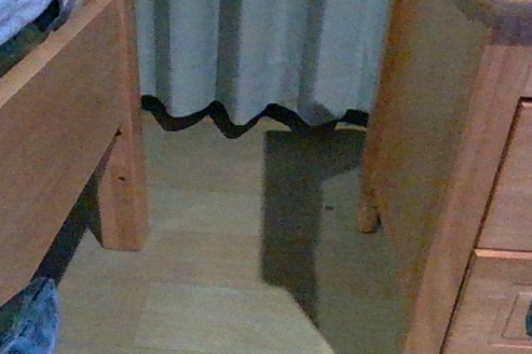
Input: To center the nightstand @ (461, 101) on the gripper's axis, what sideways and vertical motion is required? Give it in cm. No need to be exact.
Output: 17 centimetres right, then 11 centimetres down
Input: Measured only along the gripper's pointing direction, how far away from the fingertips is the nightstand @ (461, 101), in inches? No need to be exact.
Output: About 14 inches
